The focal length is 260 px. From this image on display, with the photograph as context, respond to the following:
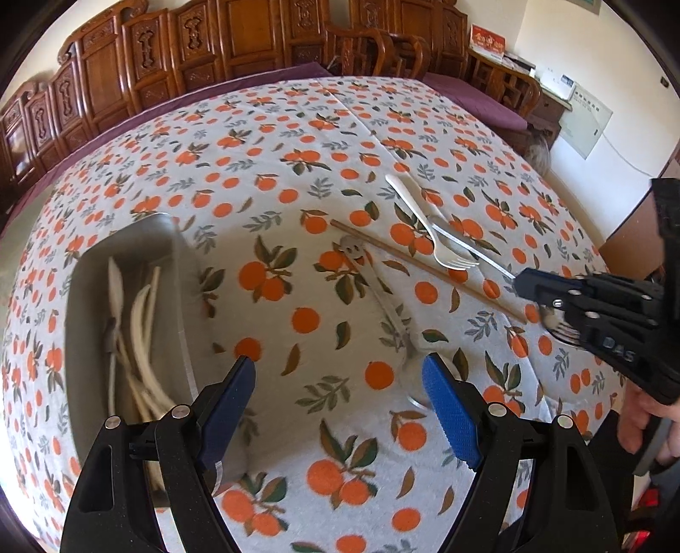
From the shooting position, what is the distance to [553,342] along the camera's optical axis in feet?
0.63

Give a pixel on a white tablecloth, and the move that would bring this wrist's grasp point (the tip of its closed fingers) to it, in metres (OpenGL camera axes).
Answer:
[323, 141], offset (-0.021, 0.235, -0.182)

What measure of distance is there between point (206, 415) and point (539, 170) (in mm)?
1908

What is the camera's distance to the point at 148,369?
14.2 cm

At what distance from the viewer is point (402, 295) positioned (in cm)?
20.8

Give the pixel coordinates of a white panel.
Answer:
(584, 123)

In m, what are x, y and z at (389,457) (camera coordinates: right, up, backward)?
(0.034, -0.114, -0.149)

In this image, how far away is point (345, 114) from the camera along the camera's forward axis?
362mm

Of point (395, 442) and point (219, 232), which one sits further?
point (219, 232)

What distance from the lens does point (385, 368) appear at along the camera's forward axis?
7.06 inches

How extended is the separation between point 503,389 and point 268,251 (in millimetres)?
233

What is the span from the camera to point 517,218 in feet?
0.89

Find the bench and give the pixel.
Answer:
(256, 35)

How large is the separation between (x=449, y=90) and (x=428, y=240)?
3.177 feet

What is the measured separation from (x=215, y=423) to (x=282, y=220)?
20.0 cm

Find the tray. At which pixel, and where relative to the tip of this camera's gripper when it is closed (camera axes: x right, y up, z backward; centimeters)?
(127,246), offset (-19.1, 7.3, -4.6)

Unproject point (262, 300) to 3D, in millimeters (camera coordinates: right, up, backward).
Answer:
(-61, -9, -199)

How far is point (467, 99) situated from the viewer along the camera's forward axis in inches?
28.50

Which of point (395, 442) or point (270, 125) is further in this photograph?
point (270, 125)

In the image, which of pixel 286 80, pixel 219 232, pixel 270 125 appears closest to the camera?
pixel 219 232

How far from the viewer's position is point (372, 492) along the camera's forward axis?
0.446 ft
